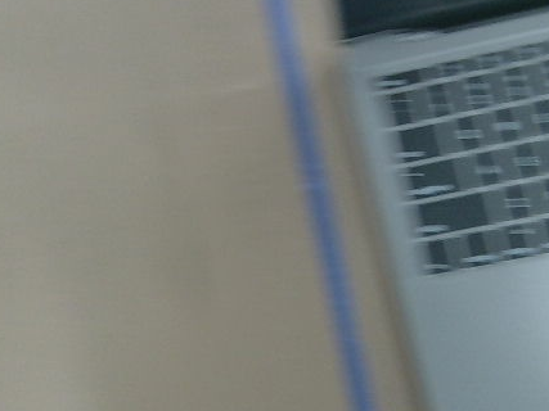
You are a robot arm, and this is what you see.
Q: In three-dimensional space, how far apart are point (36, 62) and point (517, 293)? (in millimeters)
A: approx. 280 millimeters
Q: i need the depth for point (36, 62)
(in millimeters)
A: approx. 330 millimeters
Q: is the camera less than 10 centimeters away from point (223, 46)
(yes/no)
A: no
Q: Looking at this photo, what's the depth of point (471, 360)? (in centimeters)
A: approx. 29.6 centimeters
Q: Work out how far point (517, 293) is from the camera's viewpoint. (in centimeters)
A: approx. 28.9 centimeters
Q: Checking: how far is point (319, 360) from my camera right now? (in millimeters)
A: approx. 310 millimeters
